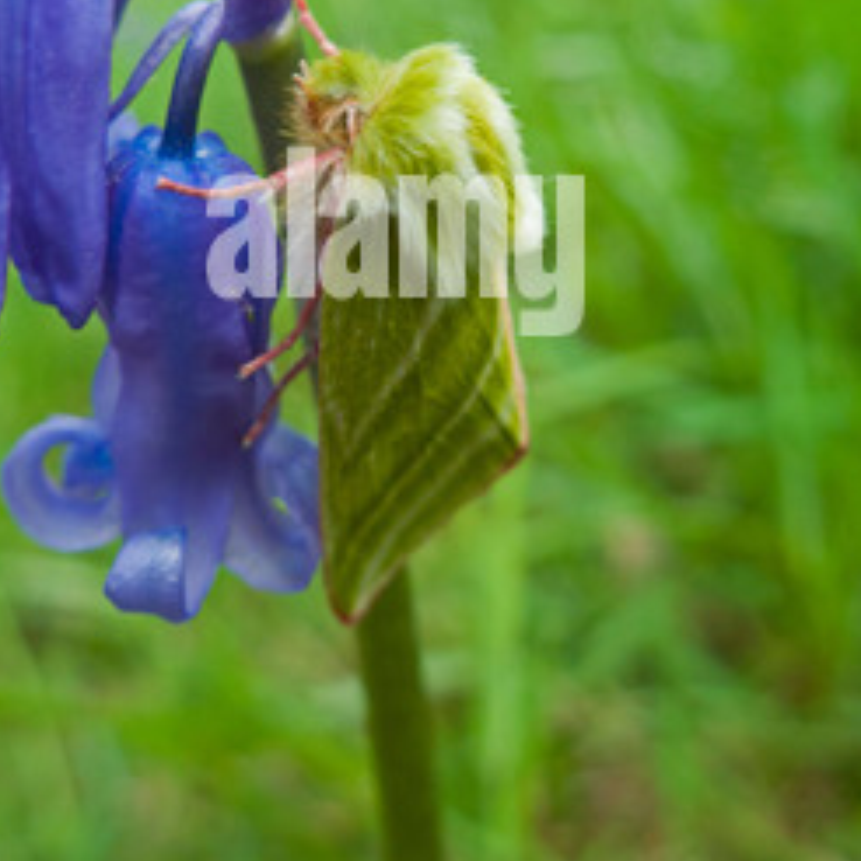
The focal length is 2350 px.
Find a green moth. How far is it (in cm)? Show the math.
Pixel: (400, 299)
Edge pixels: (351, 621), (414, 54)
Size in the image = sqrt((414 - 351)**2 + (621 - 54)**2) = 570 px
Actual size ~ 1.7 cm
Distance = focal length * actual size / size in the image = 2350 * 1.7 / 570 = 7.0 cm
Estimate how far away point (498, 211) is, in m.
0.070
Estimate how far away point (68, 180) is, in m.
0.066
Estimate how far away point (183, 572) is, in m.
0.071
